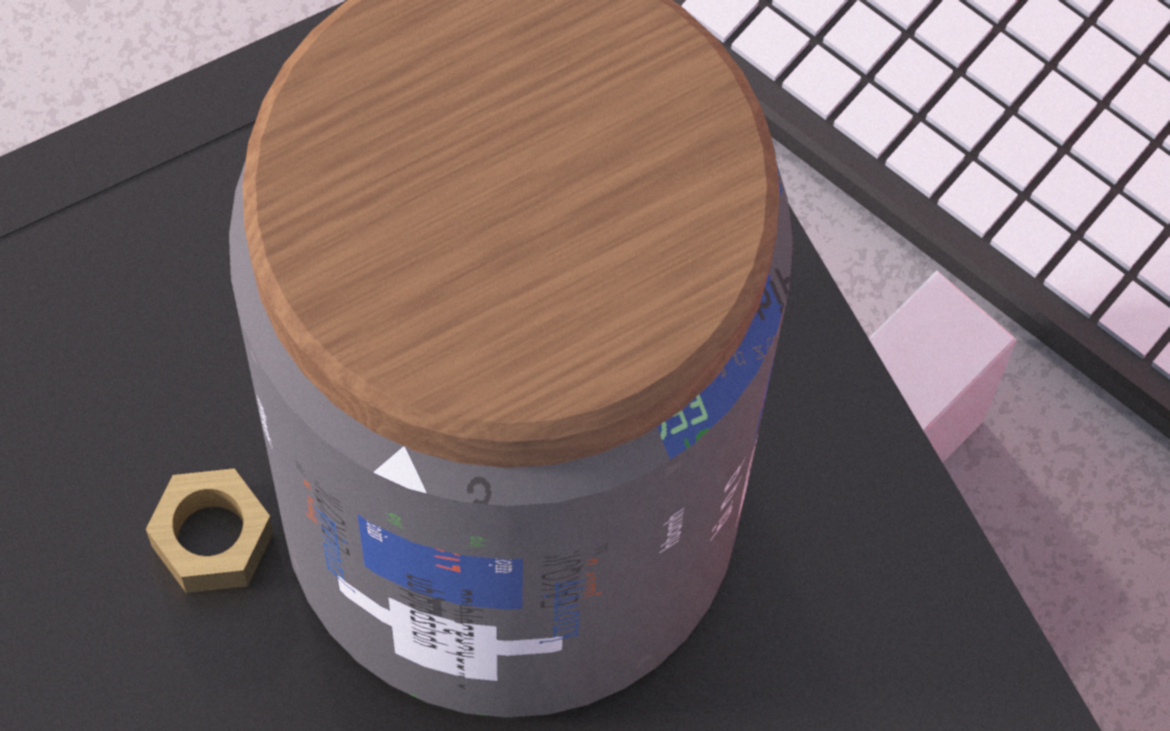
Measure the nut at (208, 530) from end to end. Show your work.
Physical size ≈ 2.2 cm
Endpoints: (149, 537), (270, 524)
Size in the image = √((270 − 149)² + (537 − 524)²) = 122 px
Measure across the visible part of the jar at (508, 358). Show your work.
Physical size ≈ 7.7 cm
Endpoints: (248, 358), (773, 358)
Size in the image = 773 − 248 = 525 px
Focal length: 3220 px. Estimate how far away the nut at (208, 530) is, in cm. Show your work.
Distance = focal length × physical size ÷ size in the image = 3220 × 2.2 ÷ 122 = 58.1 cm
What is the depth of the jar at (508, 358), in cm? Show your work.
Distance = focal length × physical size ÷ size in the image = 3220 × 7.7 ÷ 525 = 47.2 cm
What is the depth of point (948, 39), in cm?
93.7
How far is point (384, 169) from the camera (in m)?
0.457
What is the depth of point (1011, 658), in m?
0.583
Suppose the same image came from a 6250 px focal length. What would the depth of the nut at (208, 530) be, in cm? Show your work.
Distance = focal length × physical size ÷ size in the image = 6250 × 2.2 ÷ 122 = 112.7 cm
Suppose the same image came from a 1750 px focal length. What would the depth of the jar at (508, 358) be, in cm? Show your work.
Distance = focal length × physical size ÷ size in the image = 1750 × 7.7 ÷ 525 = 25.7 cm
